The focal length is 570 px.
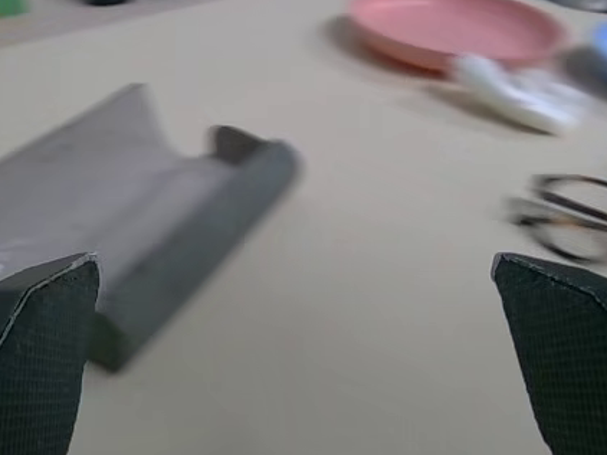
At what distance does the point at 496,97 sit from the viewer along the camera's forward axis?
413mm

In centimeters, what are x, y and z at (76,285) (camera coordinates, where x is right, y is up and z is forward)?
(-3.6, -0.9, 8.8)

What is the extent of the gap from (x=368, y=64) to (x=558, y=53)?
18.7 cm

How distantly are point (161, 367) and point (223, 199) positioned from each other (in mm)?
80

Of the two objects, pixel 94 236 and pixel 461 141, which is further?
pixel 461 141

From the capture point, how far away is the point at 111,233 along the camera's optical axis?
275 millimetres

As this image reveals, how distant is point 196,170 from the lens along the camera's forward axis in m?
0.327

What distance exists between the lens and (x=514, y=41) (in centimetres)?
54.9

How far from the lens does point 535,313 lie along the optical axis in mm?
93

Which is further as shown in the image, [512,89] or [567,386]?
[512,89]

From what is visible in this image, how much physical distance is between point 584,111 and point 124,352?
1.276ft

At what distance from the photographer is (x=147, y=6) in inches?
23.29

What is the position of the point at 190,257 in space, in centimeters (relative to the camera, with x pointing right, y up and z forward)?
(-4.8, -1.2, 23.7)

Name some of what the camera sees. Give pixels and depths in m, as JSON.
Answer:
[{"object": "grey case", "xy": [108, 199], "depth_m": 0.296}]

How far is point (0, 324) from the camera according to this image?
0.065 meters

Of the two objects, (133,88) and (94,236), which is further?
(133,88)

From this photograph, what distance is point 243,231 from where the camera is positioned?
277 mm

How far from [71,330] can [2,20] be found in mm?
564
